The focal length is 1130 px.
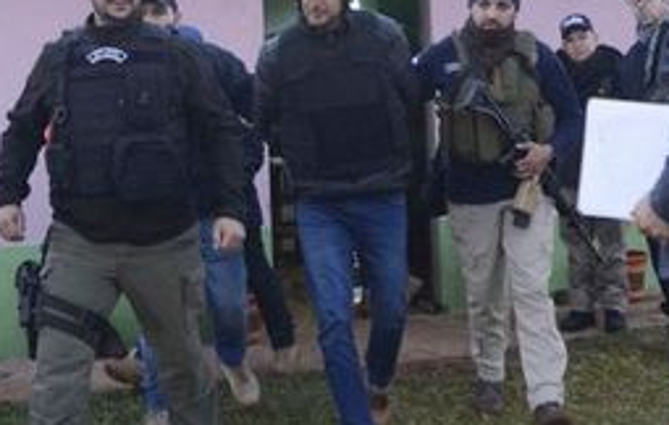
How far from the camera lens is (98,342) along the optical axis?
149 inches

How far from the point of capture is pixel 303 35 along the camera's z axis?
4.31 metres

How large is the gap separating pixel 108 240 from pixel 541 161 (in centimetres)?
180

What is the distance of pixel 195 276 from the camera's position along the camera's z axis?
399 cm

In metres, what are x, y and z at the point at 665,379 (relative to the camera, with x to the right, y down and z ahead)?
(1.60, 0.81, 5.41)

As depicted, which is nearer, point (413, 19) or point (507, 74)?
point (507, 74)

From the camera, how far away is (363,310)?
7159mm

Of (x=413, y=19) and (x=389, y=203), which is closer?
(x=389, y=203)

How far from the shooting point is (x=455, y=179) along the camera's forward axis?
4804 millimetres

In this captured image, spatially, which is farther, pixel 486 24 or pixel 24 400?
pixel 24 400

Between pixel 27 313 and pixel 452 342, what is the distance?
2353mm

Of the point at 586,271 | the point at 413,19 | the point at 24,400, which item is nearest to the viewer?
the point at 24,400

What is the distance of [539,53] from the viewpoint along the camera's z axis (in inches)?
185

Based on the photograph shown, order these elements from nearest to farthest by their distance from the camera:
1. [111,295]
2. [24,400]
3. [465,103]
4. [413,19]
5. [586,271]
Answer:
[111,295] → [465,103] → [24,400] → [586,271] → [413,19]

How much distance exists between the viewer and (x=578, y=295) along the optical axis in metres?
6.68

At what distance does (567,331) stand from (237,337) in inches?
87.6

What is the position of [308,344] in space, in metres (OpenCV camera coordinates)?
(-0.15, 0.75, 6.41)

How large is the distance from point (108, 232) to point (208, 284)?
1329 millimetres

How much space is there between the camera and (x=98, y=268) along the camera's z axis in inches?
149

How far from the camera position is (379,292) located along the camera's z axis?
14.5 ft

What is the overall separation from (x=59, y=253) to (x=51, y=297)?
16cm

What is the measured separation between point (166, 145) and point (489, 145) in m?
1.46

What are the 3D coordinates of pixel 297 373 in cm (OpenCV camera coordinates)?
(-18, 82, 579)
